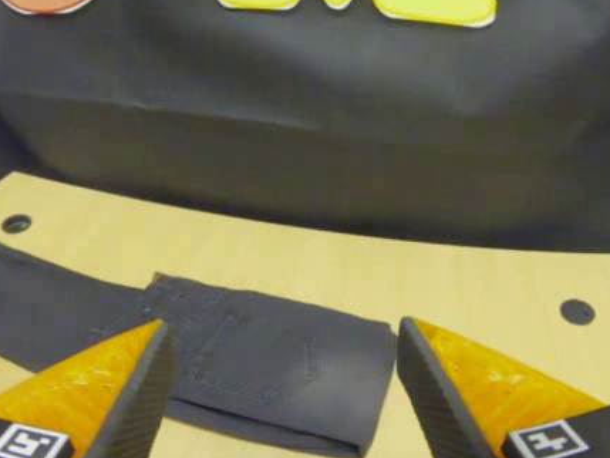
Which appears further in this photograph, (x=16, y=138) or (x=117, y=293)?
(x=16, y=138)

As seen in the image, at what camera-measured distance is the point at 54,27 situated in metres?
0.574

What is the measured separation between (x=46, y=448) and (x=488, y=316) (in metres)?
0.580

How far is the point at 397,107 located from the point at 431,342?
483 mm

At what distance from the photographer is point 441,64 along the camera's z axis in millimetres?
513

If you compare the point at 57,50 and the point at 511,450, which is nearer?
the point at 511,450

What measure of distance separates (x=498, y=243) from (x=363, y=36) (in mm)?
432

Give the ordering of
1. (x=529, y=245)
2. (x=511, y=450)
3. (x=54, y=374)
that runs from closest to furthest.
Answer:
(x=511, y=450)
(x=54, y=374)
(x=529, y=245)

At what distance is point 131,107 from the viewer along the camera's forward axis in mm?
640

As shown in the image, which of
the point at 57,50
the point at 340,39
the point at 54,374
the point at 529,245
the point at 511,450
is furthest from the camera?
the point at 529,245

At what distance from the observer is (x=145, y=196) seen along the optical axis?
0.762 m

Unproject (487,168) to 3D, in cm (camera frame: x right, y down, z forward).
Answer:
(25.8, -8.8, 60.1)

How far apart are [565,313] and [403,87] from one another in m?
0.421

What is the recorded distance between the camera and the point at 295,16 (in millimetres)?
517

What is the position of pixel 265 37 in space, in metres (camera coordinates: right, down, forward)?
(-0.051, -0.280, 0.541)

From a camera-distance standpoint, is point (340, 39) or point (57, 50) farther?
point (57, 50)

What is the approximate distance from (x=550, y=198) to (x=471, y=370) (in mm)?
609

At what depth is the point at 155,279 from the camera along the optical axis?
0.569 metres

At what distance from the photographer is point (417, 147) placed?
593mm

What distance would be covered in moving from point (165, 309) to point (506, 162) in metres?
0.498

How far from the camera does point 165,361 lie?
0.455 ft

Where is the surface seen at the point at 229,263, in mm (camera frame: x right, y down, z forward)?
(-105, 58, 639)

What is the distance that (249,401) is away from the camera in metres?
0.423
